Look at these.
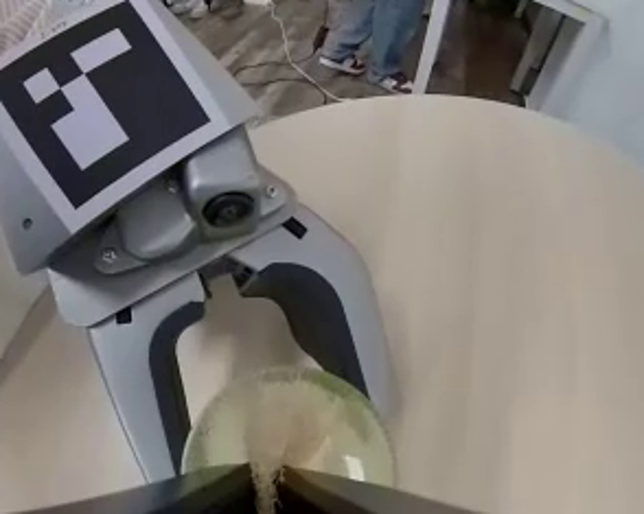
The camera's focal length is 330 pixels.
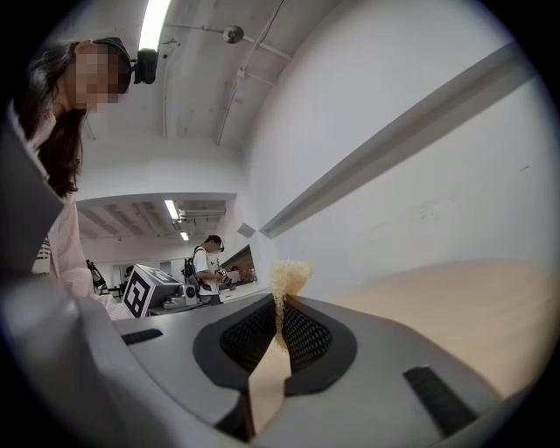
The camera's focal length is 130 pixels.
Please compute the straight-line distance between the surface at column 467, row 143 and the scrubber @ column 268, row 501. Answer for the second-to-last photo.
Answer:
37.5cm
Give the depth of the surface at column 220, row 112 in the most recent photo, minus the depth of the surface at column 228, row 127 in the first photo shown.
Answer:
135.9cm
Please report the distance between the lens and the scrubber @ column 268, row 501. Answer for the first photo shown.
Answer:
8.9cm
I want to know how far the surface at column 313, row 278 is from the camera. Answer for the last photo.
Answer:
105.4cm
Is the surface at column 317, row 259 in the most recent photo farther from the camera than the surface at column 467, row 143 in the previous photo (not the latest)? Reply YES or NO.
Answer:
YES
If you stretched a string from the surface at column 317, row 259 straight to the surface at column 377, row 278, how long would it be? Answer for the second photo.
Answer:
47.0cm
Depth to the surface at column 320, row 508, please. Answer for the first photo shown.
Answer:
7.2cm
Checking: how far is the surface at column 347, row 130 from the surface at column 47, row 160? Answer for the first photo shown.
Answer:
30.3cm
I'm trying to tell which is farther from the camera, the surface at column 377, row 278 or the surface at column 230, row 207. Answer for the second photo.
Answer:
the surface at column 230, row 207
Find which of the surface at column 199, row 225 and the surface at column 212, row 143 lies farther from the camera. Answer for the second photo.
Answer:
the surface at column 199, row 225
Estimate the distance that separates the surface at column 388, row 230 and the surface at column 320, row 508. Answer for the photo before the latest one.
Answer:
23.1cm
